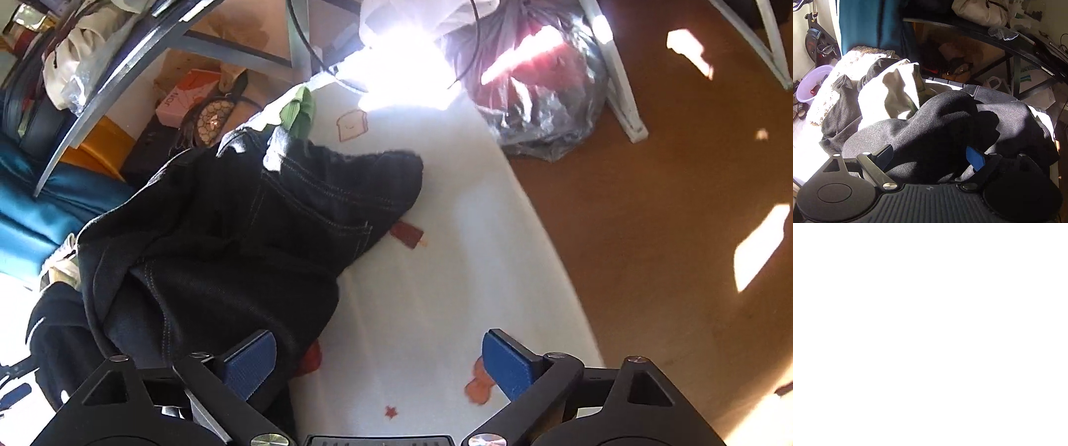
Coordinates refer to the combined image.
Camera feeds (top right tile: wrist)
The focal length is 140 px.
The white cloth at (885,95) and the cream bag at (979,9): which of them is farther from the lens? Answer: The more distant is the cream bag.
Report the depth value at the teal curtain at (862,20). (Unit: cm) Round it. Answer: Estimated at 33 centimeters.
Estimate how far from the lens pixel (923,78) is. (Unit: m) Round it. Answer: Roughly 0.50 meters.
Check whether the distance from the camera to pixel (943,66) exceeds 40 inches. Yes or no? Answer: No.
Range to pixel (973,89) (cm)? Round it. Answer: I'd say 44 centimeters.
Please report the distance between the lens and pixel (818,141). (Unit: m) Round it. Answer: I'd say 0.30 meters.
